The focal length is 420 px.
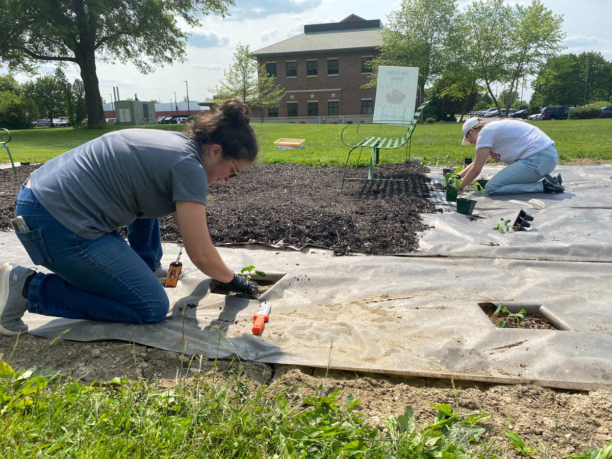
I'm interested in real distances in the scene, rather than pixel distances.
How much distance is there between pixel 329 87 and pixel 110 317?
39.1m

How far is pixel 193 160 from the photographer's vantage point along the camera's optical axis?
2043mm

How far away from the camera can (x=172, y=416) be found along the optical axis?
4.78 feet

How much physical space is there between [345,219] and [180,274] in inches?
69.2

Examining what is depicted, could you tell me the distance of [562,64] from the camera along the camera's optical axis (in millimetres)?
33344

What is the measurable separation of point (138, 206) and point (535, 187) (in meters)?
5.08

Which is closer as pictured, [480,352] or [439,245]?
[480,352]

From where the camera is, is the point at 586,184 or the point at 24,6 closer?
the point at 586,184

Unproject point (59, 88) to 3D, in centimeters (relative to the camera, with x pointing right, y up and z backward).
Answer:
(-2431, 1388, -4112)

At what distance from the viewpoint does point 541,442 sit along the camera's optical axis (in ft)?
4.82

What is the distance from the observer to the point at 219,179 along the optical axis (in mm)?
2303

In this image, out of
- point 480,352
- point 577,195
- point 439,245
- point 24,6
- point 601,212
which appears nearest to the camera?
point 480,352

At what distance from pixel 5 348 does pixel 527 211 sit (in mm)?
4827

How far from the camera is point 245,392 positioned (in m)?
1.68

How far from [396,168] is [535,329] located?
5407 millimetres

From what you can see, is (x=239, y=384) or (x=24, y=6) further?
(x=24, y=6)

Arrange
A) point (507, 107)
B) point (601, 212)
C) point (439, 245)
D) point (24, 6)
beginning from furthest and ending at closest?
point (507, 107) → point (24, 6) → point (601, 212) → point (439, 245)

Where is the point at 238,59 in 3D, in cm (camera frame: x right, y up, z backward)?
(-579, 1465, -3597)

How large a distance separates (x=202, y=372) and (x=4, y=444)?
30.8 inches

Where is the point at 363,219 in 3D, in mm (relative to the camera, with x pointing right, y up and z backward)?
(593, 107, -4262)

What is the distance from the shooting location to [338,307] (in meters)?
2.65

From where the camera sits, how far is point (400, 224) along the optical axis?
163 inches

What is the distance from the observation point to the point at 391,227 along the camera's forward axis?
13.2 ft
